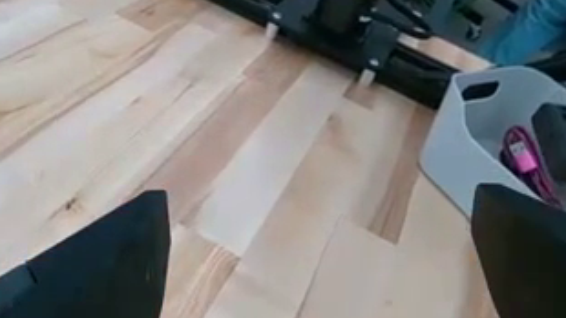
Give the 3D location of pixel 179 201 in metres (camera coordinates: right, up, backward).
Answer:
(-0.067, -0.027, -0.383)

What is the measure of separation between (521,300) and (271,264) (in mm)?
284

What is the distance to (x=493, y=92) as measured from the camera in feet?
1.699

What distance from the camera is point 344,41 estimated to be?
0.590 meters

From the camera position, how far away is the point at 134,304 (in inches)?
3.40

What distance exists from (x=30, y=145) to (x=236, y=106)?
16.9 centimetres

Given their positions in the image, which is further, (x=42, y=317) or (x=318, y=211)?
(x=318, y=211)

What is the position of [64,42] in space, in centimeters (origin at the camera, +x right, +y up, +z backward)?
(-17.9, 9.5, -47.1)

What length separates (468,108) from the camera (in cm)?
50.6

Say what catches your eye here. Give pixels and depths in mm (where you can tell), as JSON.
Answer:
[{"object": "maroon cable", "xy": [521, 156]}, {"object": "tray", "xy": [479, 114], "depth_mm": 521}]

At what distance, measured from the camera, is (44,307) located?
6.4 cm

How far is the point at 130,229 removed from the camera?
0.282 feet

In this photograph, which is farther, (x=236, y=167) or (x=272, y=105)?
(x=272, y=105)

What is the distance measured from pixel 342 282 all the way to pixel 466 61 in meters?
0.427

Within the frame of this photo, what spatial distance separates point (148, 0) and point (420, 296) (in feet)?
1.236

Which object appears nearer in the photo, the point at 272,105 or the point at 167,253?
the point at 167,253

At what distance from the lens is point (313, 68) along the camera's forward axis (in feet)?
1.893

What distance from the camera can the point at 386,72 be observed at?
0.591 meters
